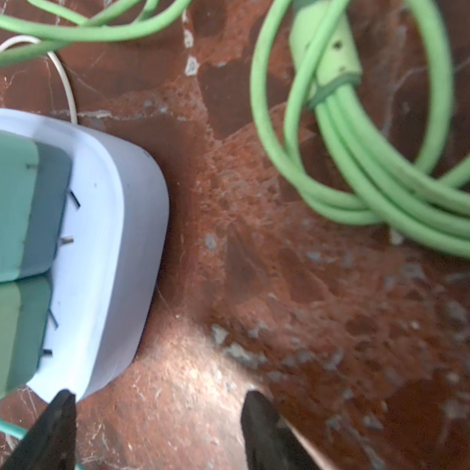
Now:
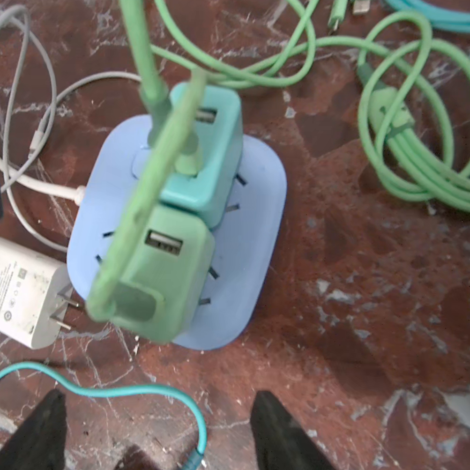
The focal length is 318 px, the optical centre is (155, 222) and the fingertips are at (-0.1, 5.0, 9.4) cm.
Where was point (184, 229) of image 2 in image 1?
out of view
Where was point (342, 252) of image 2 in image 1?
[247, 291]
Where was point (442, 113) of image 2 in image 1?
[433, 37]
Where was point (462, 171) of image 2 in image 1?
[450, 172]
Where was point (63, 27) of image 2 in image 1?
out of view
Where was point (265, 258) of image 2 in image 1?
[100, 306]
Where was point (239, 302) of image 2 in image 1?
[78, 358]
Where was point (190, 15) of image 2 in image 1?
out of view
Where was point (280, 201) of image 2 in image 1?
[127, 224]
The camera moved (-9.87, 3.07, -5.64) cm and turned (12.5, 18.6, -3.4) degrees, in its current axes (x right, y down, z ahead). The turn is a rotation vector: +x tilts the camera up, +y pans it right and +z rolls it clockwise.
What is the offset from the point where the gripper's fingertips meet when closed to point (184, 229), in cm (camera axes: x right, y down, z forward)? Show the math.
In image 1: out of view, so can't triangulate
Depth by eye ~ 10.4 cm
Right of the camera = (x - centre x) * depth / focal length = (184 - 155) * 10.4 / 318 = 0.9 cm
Down from the camera = (y - centre y) * depth / focal length = (229 - 222) * 10.4 / 318 = 0.2 cm
Offset = (right, down, depth) - fingertips = (0.9, 0.2, 10.4) - (-0.1, 5.0, 9.4) = (1.0, -4.8, 1.0) cm
Would closing now pinch that exact spot? no
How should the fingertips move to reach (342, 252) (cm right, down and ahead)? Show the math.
In image 1: (247, 291)
Lens distortion: small
Corrected for the turn = (247, 291) rotated by (-12.5, -18.6, 3.4) degrees = (137, 367)
Disparity in x = 137 - 342 = -205 px
Pixels from centre = 137 - 155 = -18 px
Depth = (focal length * move right - pixels from centre * move ahead) / disparity = (318 * (-9.87) - (-18) * (-5.64)) / (-205) = (-3138.66 - 101.52) / (-205) = -3240.18 / (-205) = 15.8 cm
Right of the camera = (x - centre x) * depth / focal length = (342 - 155) * 15.8 / 318 = 9.3 cm
Down from the camera = (y - centre y) * depth / focal length = (252 - 222) * 15.8 / 318 = 1.5 cm
Offset = (right, down, depth) - fingertips = (9.3, 1.5, 15.8) - (-0.1, 5.0, 9.4) = (9.4, -3.5, 6.4) cm
Would closing now pinch that exact spot? no
